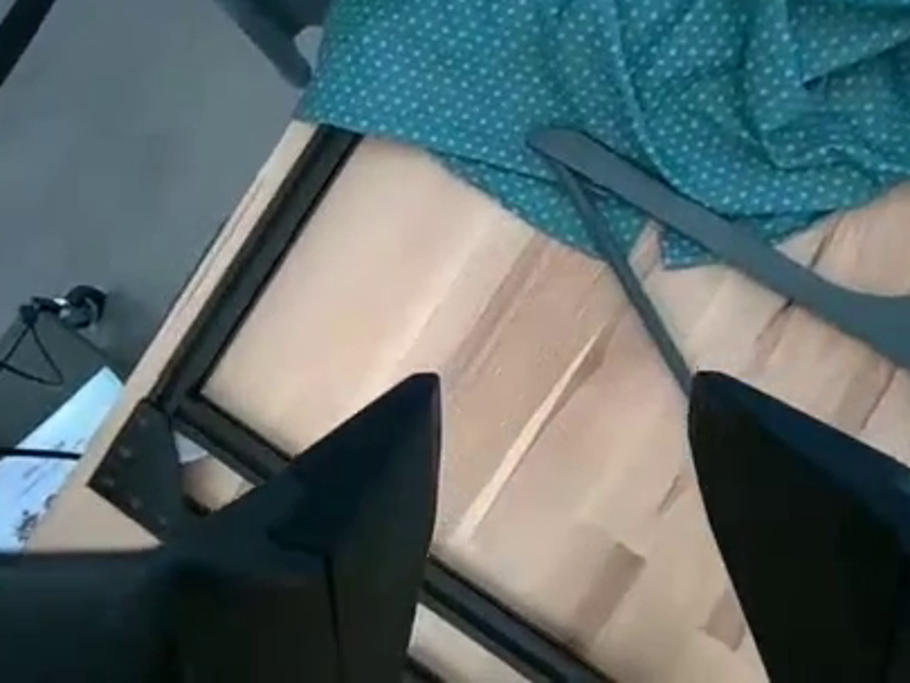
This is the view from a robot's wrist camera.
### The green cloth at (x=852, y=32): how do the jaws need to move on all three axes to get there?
Right 0.173 m, up 0.050 m, forward 0.311 m.

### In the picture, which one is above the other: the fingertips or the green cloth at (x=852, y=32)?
The green cloth at (x=852, y=32).

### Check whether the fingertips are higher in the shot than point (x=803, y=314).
No.

